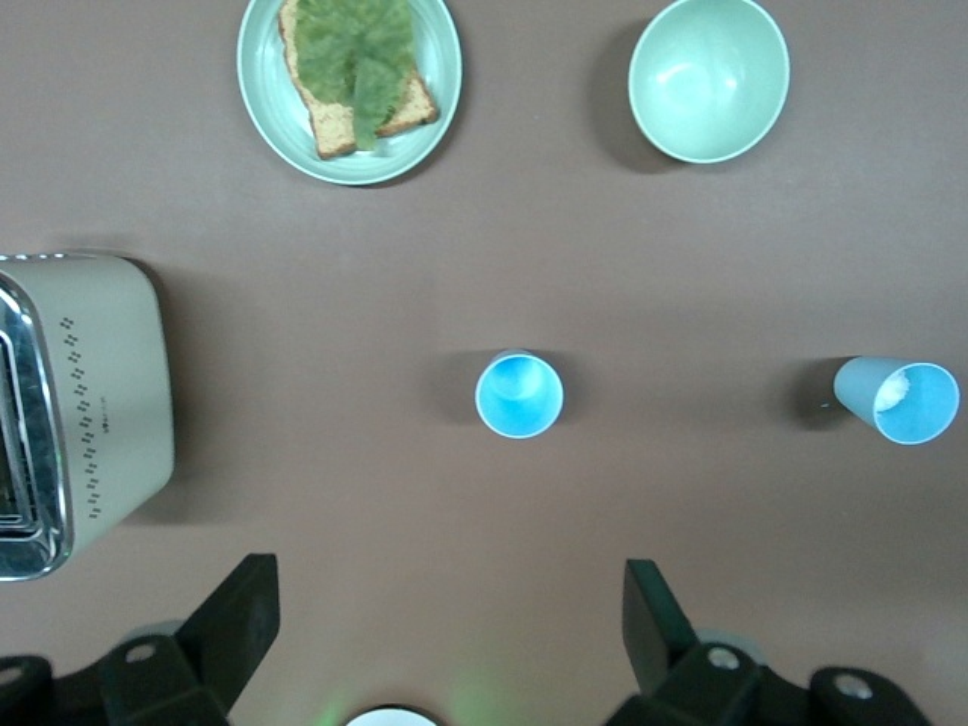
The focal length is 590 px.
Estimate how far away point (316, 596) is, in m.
0.66
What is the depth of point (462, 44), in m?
0.54
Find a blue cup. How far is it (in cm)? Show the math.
Position in the image: (909, 400)
Endpoints: (890, 439), (900, 360)
Span in the image = sqrt((900 - 890)**2 + (439 - 360)**2) = 80 px
Real span ~ 7.6 cm
Distance = focal length * real span / span in the image = 590 * 7.6 / 80 = 56.0 cm
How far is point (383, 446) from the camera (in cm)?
62.1
